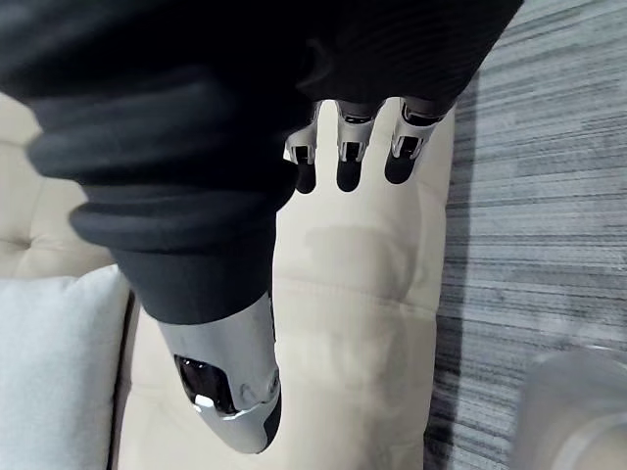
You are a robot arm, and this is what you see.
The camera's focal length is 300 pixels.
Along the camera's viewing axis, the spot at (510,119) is 0.604 m out.
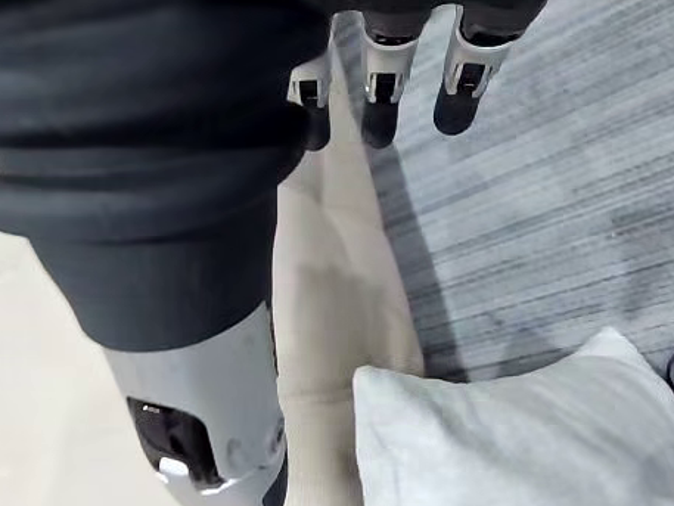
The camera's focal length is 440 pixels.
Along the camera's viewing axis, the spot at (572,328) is 0.560 m out.
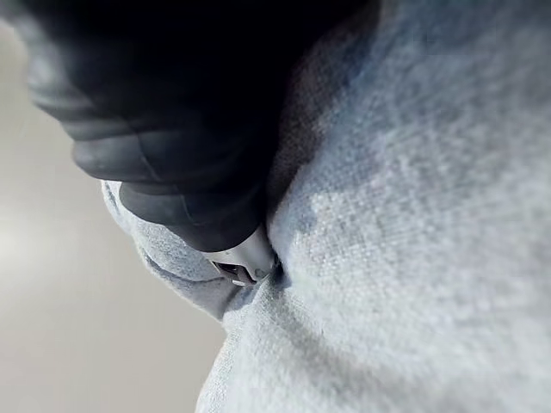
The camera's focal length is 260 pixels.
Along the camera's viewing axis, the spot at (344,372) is 0.067 m out.
